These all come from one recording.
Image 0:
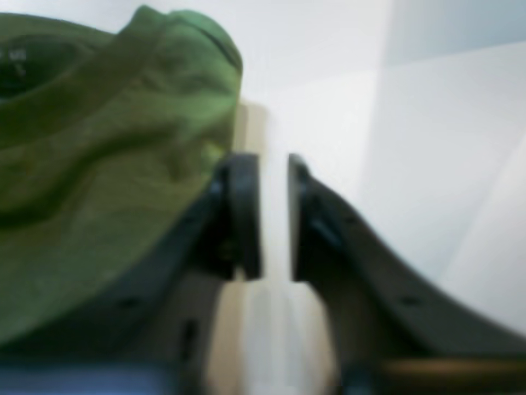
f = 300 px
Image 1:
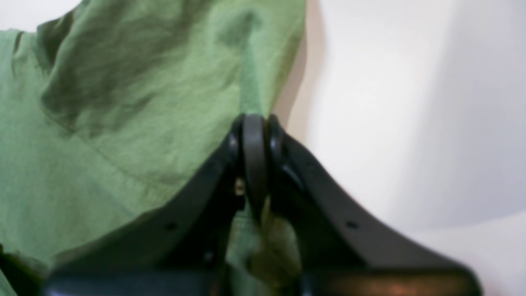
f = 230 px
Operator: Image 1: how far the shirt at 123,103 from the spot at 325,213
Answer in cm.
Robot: Roughly 11.8 cm.
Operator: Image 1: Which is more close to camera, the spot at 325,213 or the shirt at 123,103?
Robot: That would be the spot at 325,213.
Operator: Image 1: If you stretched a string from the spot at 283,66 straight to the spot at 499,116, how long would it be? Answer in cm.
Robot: That's roughly 11.1 cm.
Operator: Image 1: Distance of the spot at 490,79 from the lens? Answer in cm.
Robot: I'd say 11.1 cm.
